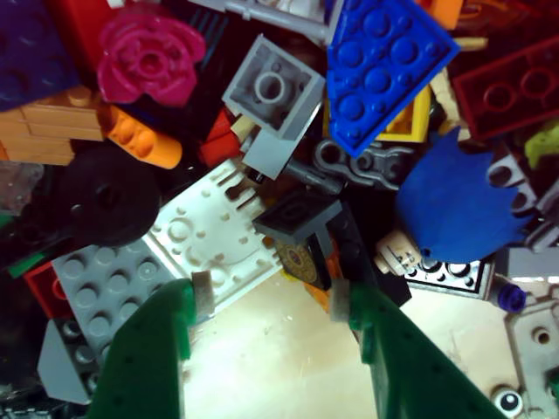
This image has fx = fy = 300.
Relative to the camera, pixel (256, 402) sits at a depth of 4 in.
